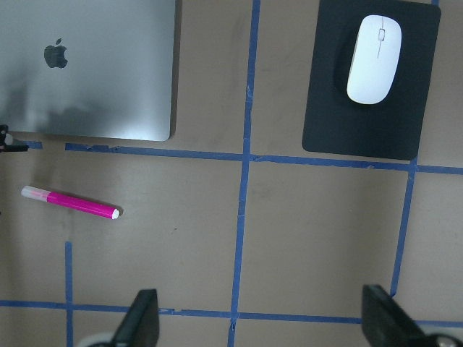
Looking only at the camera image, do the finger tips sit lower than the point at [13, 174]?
Yes.
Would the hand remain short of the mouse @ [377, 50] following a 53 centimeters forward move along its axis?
no
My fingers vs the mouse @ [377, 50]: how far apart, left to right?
Seen from the wrist camera, the mouse @ [377, 50] is offset from the fingertips by 0.171 meters right.
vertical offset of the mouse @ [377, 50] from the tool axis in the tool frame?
The up/down move of the end effector in its own frame that lines it up with the mouse @ [377, 50] is 0.190 meters up.
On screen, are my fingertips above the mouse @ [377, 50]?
No.
